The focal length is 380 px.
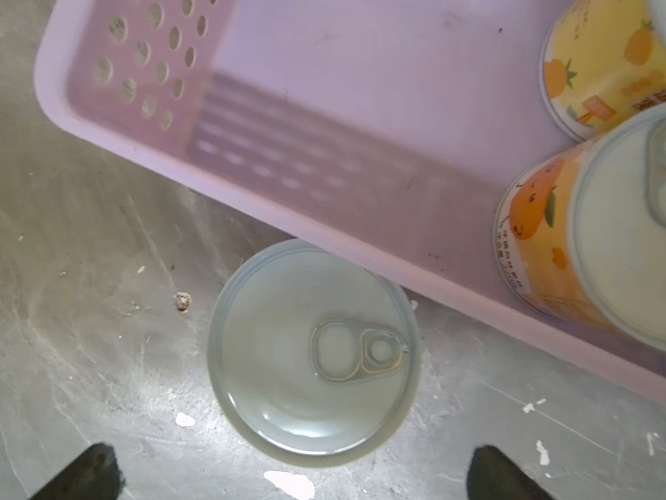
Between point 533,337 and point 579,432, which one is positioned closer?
point 533,337

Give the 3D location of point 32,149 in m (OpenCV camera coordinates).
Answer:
(-0.173, -0.054, 0.197)

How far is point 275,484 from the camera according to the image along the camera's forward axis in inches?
7.68

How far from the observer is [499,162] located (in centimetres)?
19.7

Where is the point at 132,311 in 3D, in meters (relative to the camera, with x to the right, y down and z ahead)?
(-0.111, 0.032, 0.196)

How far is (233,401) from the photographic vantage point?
0.446ft

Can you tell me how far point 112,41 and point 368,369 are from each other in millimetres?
144

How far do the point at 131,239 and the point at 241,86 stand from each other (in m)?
0.10

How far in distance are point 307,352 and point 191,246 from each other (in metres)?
0.10

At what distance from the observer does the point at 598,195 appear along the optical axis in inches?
5.41

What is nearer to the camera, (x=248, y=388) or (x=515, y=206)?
(x=248, y=388)

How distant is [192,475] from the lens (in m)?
0.20

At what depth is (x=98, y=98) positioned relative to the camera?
12.9 cm

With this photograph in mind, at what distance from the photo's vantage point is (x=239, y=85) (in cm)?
19.7

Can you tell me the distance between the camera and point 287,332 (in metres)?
0.14

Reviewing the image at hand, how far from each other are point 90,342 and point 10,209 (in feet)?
0.28

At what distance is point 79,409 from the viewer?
19.5 cm

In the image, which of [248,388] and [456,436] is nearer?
[248,388]

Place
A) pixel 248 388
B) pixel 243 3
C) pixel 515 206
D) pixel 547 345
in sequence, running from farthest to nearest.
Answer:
1. pixel 243 3
2. pixel 515 206
3. pixel 248 388
4. pixel 547 345

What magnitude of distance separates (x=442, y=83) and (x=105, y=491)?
205mm

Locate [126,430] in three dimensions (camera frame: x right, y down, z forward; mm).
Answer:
(-114, 93, 195)

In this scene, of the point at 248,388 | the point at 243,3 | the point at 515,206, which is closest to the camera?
the point at 248,388

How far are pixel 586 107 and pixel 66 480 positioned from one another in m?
0.22
